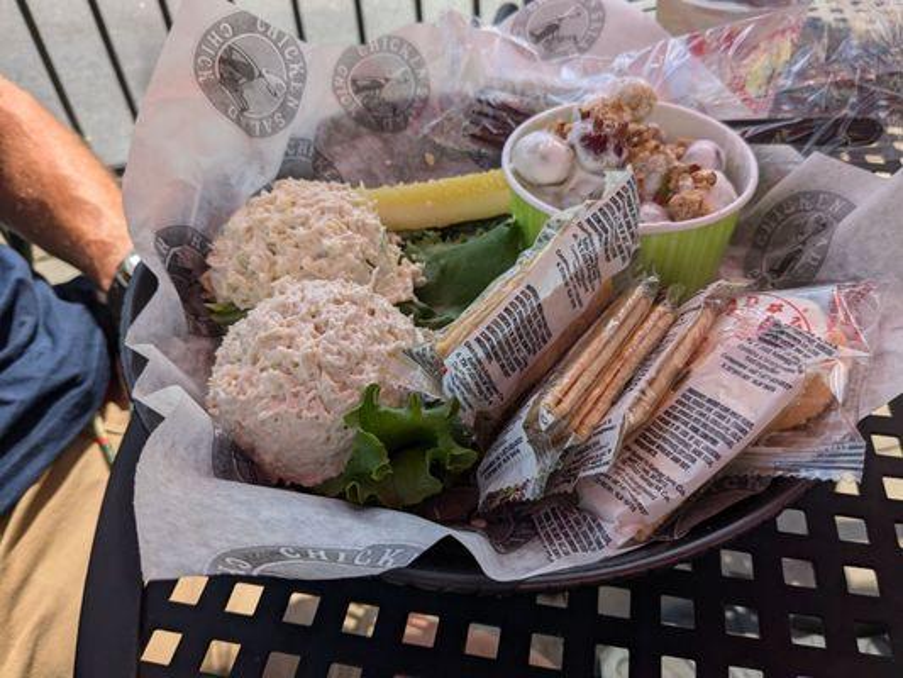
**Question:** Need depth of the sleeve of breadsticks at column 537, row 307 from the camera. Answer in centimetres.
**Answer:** Somewhere near 43.0 centimetres.

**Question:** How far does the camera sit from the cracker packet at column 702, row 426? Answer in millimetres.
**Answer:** It's about 413 millimetres away.

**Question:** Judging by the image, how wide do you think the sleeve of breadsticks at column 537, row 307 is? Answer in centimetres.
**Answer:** Maybe 3.3 centimetres.

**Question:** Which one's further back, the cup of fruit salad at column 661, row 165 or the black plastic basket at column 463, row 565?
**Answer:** I'd go with the cup of fruit salad.

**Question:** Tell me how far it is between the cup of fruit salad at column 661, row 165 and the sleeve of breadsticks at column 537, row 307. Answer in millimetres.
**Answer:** The distance is about 118 millimetres.

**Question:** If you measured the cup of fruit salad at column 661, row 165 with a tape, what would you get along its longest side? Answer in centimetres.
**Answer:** It's 10.0 centimetres long.

